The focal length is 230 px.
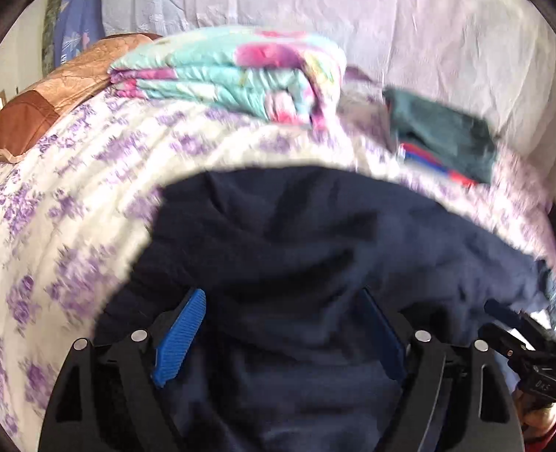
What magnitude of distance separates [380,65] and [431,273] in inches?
24.48

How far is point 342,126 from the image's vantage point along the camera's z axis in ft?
1.144

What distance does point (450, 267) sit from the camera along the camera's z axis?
0.649ft

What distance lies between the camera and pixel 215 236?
0.497ft

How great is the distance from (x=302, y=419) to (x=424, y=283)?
0.516 feet

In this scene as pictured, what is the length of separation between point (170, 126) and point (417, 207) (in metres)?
0.323

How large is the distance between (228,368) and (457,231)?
31.0 cm

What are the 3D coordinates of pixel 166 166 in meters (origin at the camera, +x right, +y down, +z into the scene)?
(-0.113, -0.061, 0.206)

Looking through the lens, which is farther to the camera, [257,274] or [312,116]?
[312,116]

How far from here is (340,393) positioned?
0.363ft

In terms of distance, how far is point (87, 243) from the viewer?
0.138 metres

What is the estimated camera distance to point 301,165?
0.693 feet

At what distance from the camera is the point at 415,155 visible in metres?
0.317

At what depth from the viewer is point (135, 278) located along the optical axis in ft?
0.432

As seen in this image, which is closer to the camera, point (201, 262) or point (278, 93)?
point (201, 262)

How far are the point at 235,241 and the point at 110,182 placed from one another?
0.152m

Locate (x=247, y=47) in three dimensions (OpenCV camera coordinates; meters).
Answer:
(-0.044, -0.254, 0.246)

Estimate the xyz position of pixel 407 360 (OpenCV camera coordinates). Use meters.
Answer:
(0.046, 0.048, 0.060)

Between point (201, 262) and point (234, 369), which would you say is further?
point (201, 262)

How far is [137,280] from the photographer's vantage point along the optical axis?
0.131 m

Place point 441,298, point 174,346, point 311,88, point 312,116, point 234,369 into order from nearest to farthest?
point 174,346 < point 234,369 < point 441,298 < point 311,88 < point 312,116

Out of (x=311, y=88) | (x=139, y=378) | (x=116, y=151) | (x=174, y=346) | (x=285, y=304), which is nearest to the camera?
(x=139, y=378)

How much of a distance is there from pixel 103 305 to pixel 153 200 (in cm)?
10.1
